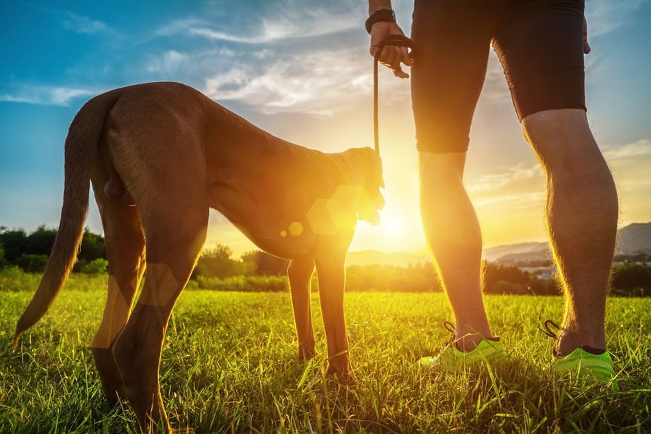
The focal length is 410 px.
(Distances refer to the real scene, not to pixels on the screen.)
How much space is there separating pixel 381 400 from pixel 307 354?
3.59 ft

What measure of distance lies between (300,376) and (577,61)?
7.52 ft

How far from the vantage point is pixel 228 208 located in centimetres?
222

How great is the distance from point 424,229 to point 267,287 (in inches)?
521

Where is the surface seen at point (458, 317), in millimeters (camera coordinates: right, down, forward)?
(775, 586, 2373)

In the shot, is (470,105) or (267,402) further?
(470,105)

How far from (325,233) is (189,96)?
115 cm

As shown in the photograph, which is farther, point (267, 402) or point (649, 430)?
point (267, 402)

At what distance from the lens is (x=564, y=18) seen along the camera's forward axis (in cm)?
219

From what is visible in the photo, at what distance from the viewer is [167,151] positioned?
1.80 metres

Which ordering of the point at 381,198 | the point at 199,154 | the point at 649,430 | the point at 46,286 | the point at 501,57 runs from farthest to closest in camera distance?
1. the point at 381,198
2. the point at 501,57
3. the point at 199,154
4. the point at 46,286
5. the point at 649,430

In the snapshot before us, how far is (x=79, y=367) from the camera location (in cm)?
247

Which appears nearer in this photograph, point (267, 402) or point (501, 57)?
point (267, 402)

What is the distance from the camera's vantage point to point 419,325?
399 centimetres

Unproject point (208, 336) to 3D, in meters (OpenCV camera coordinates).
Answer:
(-0.97, 0.99, 3.38)

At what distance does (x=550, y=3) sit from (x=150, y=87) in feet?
6.98

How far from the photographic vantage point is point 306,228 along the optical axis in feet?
8.45

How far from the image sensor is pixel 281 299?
7016mm

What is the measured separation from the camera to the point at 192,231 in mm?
1771

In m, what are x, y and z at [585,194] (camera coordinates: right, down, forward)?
(1.32, -0.11, 2.07)

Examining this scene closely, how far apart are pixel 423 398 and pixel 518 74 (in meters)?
1.80

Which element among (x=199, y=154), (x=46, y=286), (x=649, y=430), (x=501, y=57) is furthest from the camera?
(x=501, y=57)

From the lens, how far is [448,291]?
8.00 ft
